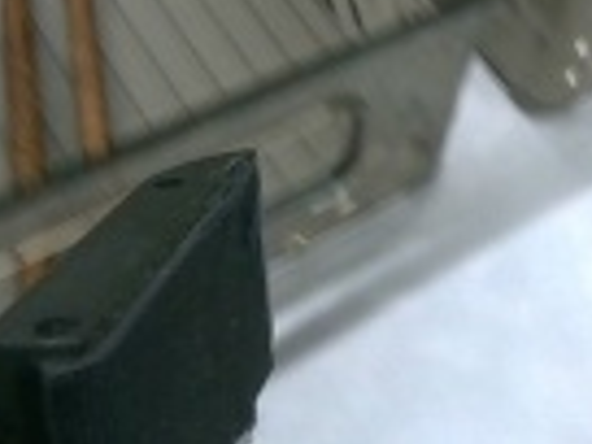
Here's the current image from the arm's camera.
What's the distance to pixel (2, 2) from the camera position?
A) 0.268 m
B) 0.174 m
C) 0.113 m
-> A) 0.268 m
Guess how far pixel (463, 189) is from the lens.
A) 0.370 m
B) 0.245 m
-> B) 0.245 m
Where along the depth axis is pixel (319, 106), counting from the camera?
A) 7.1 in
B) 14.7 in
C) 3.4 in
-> A) 7.1 in
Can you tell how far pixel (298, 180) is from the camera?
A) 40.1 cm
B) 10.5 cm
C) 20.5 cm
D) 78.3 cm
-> C) 20.5 cm
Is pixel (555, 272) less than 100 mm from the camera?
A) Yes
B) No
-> B) No
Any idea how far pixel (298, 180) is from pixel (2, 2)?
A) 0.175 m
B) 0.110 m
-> B) 0.110 m
